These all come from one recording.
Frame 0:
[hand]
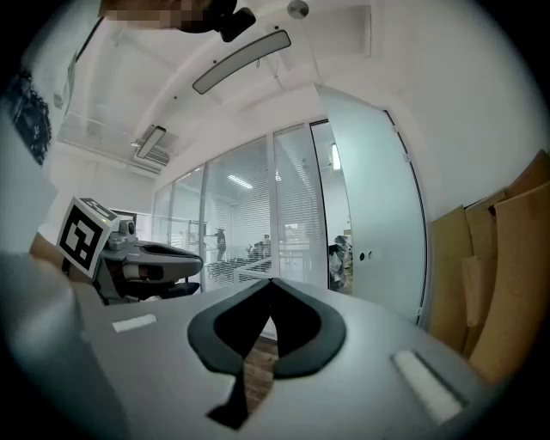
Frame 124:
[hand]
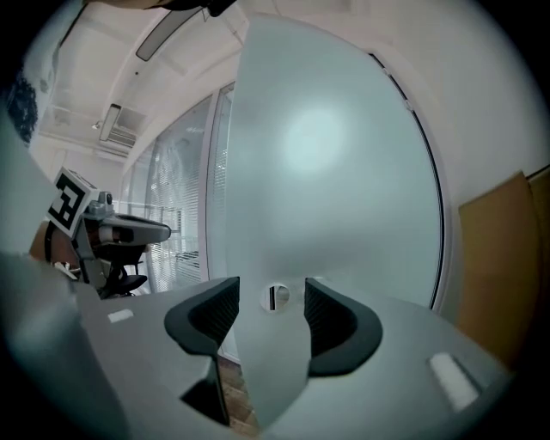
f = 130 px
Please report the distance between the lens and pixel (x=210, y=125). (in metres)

0.80

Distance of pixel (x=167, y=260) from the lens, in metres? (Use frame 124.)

0.92

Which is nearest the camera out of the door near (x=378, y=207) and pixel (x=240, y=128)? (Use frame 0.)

door near (x=378, y=207)

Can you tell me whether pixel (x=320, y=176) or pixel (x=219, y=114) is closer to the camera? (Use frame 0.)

pixel (x=320, y=176)

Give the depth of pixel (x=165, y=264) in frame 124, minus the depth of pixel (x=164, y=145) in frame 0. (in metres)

-1.66

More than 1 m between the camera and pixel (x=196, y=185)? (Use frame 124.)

no

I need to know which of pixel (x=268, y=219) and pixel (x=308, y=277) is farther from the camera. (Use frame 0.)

pixel (x=268, y=219)

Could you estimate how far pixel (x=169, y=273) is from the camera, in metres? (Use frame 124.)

0.90

